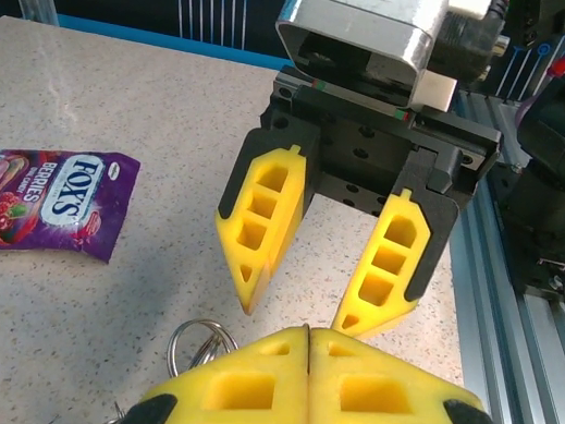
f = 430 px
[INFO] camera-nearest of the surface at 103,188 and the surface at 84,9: The surface at 103,188
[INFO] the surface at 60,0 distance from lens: 74 centimetres
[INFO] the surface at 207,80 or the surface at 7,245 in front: The surface at 7,245
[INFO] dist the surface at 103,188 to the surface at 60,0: 54 centimetres
